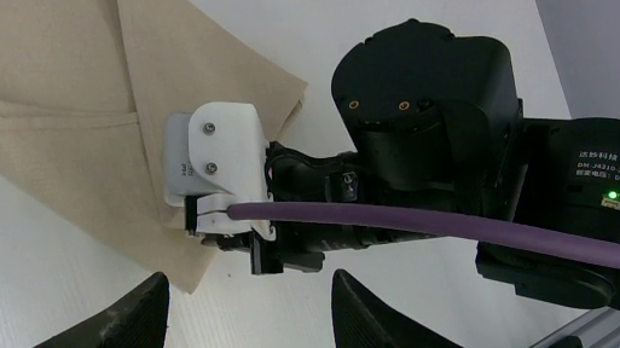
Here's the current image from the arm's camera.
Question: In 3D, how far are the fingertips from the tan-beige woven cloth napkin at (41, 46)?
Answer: 33.3 cm.

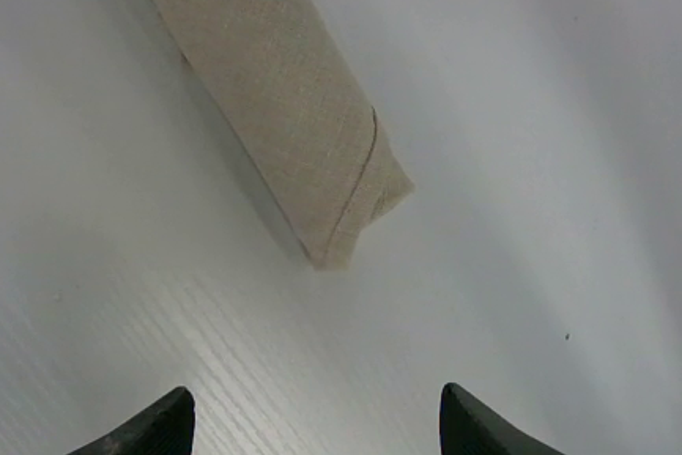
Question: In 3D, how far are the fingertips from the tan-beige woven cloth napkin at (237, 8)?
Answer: 15.9 cm.

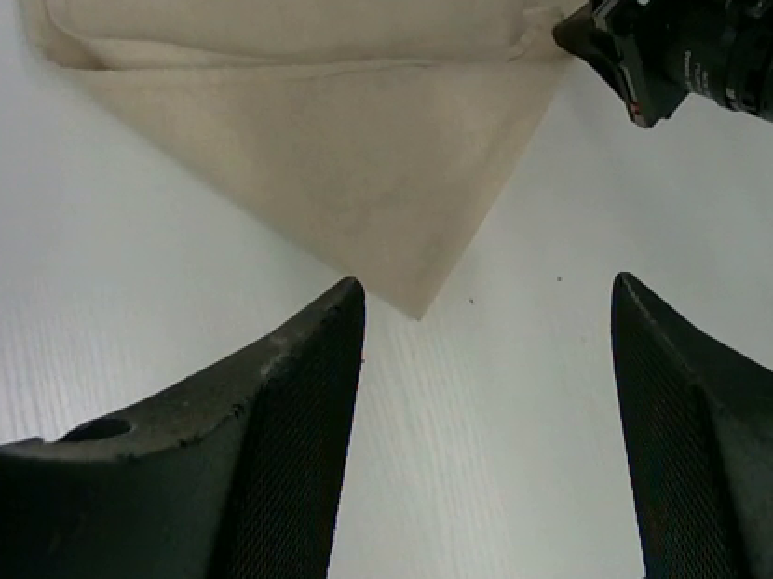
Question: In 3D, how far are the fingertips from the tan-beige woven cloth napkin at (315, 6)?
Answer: 34.6 cm.

